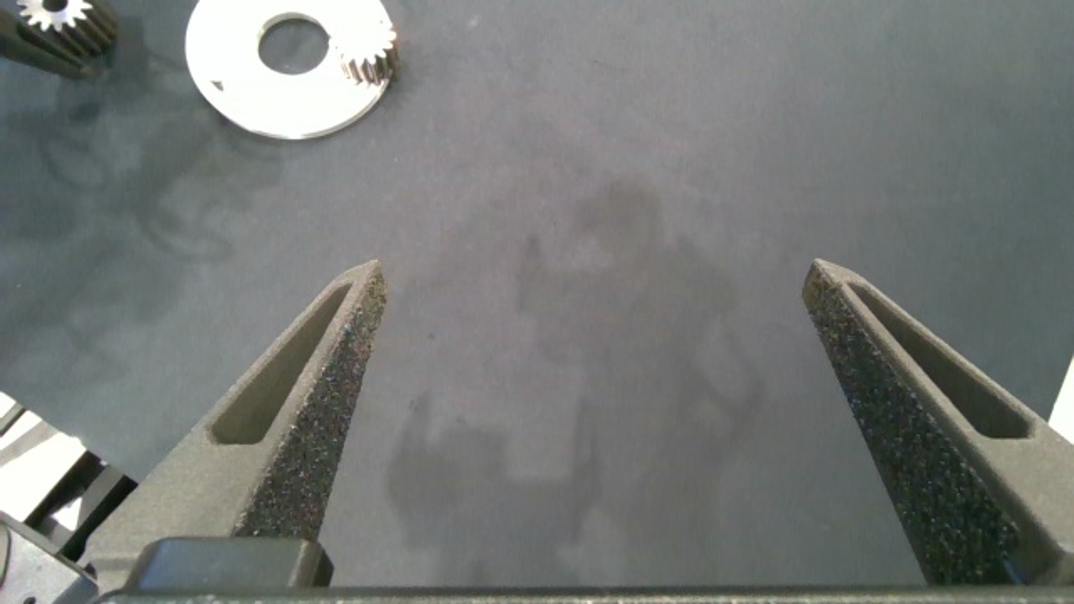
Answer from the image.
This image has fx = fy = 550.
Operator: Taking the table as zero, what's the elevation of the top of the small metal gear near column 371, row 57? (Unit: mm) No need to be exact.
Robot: 25mm
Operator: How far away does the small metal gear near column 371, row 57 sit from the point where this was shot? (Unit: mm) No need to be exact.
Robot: 364mm
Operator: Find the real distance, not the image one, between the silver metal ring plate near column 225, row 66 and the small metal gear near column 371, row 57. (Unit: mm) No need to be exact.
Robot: 102mm
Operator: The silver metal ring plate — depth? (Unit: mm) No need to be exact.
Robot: 369mm
